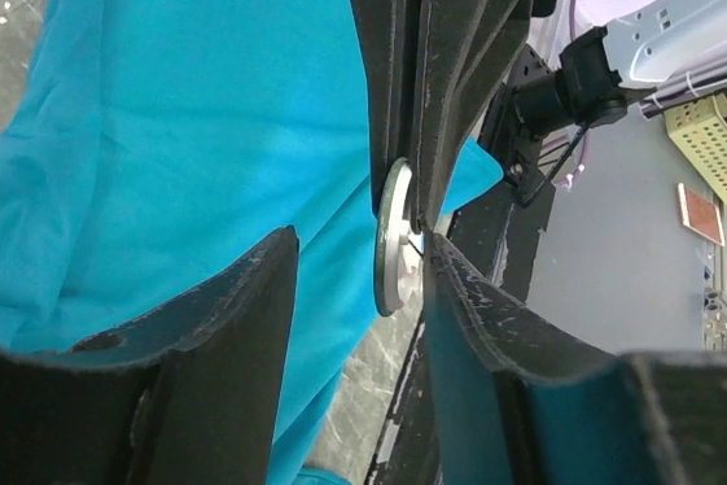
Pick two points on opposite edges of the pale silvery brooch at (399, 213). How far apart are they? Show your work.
True size ≈ 4.0 cm
Edges: (394, 312), (403, 157)
Size in pixels = √((403 - 394)² + (312 - 157)²) = 155 px
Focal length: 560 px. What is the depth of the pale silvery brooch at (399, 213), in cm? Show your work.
Depth = focal length × true size / size in pixels = 560 × 4.0 / 155 = 14.5 cm
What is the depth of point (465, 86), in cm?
16.6
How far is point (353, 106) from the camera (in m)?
0.485
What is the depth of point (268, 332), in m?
0.108
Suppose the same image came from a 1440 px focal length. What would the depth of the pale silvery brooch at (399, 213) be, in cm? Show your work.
Depth = focal length × true size / size in pixels = 1440 × 4.0 / 155 = 37.2 cm
